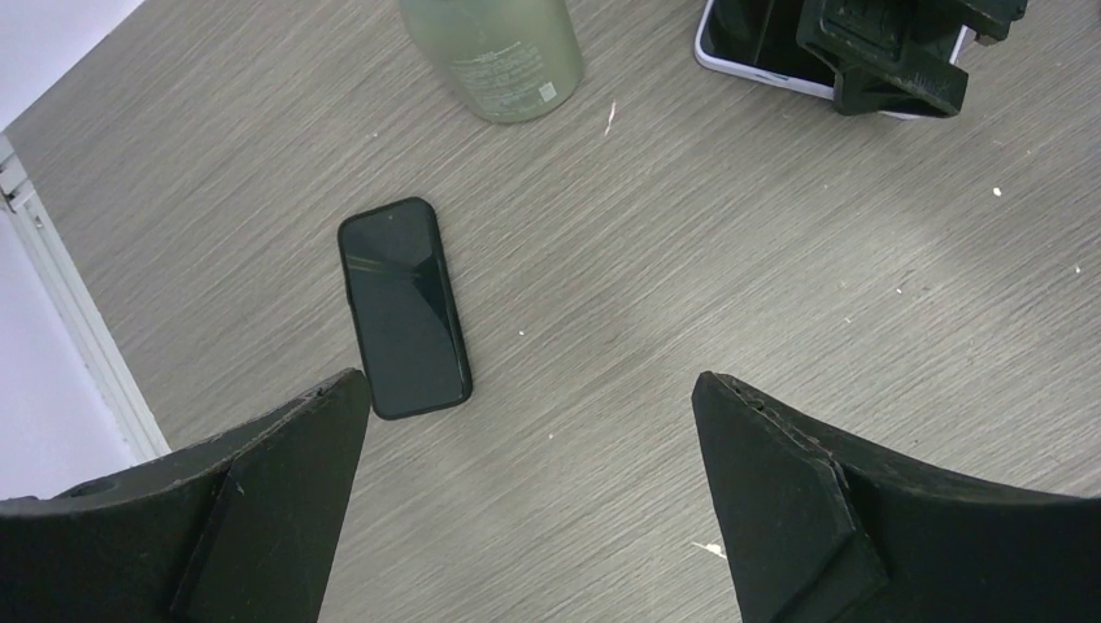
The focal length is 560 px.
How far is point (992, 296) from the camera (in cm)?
33.2
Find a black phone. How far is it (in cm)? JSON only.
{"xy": [403, 309], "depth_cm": 39.7}
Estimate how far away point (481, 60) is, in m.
0.30
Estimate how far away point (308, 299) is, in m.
0.42
